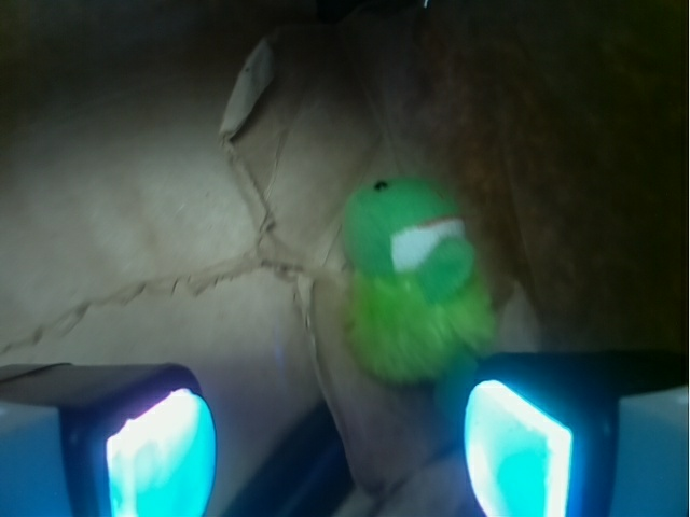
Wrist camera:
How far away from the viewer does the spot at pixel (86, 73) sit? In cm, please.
10.2 cm
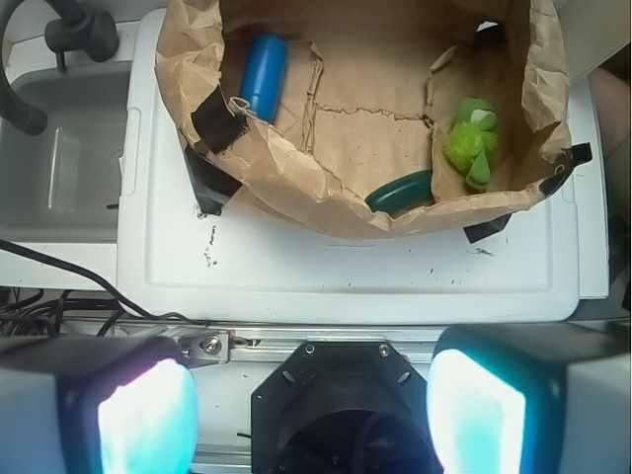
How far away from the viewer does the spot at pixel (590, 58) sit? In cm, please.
23.9 cm
